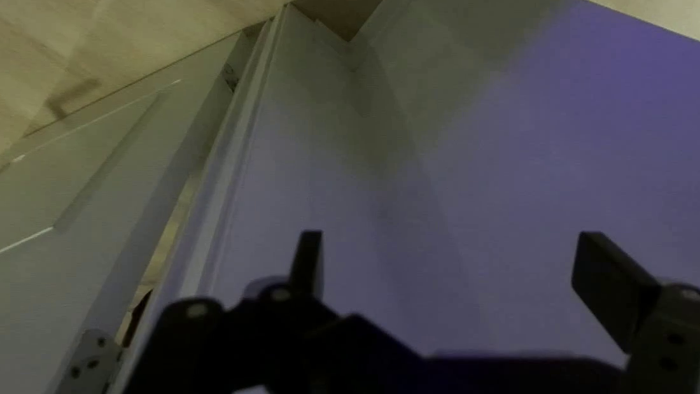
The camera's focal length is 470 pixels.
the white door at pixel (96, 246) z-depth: 19.9 in.
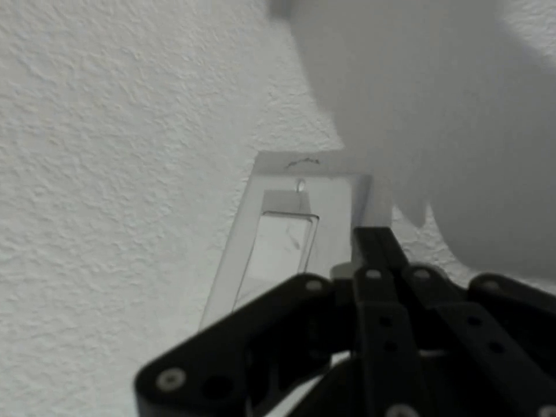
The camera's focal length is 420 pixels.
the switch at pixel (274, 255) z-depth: 8.0 in.
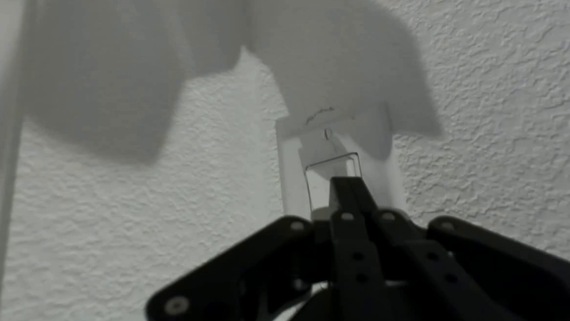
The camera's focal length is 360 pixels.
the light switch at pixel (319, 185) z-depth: 7.9 in.
